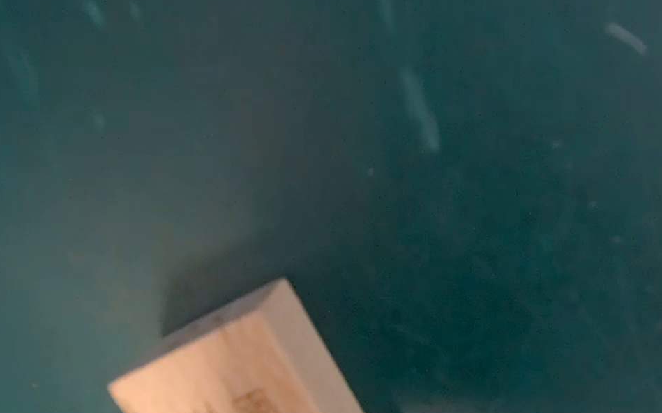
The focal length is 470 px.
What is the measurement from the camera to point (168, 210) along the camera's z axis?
0.246 feet

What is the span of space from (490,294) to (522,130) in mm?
23

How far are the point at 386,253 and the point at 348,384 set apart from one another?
0.023 m

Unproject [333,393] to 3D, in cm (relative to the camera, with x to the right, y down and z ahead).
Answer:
(0.1, 2.7, 6.8)

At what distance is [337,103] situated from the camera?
0.067 meters

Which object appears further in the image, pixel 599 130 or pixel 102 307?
pixel 102 307

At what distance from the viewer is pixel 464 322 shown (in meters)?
0.069

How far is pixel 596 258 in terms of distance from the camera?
0.063 m

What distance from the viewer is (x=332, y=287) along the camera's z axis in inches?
2.85

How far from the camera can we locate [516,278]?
66 millimetres

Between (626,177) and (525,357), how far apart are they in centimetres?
2.9

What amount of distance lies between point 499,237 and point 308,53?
35 millimetres

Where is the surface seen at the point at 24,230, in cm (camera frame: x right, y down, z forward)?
(-4.5, 0.4, 8.1)

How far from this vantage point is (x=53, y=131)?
7.6 centimetres

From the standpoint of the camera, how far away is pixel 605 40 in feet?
0.191

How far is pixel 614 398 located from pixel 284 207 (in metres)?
0.060

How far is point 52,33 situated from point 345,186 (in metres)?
0.042

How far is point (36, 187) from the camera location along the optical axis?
3.09 inches

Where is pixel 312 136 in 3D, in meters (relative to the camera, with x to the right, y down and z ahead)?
(-0.002, -0.008, 0.068)
